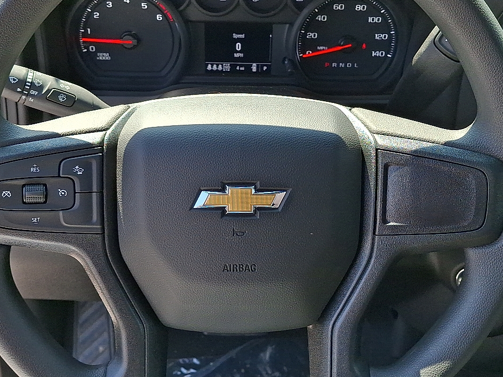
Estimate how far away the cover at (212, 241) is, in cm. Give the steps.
Opposite edges: (117, 213), (360, 213)
True span: about 16.4 cm
Span in the image = 360 - 117 = 243 px
Focal length: about 620 px
Distance from the camera = focal length * true span / span in the image = 620 * 16.4 / 243 = 41.8 cm
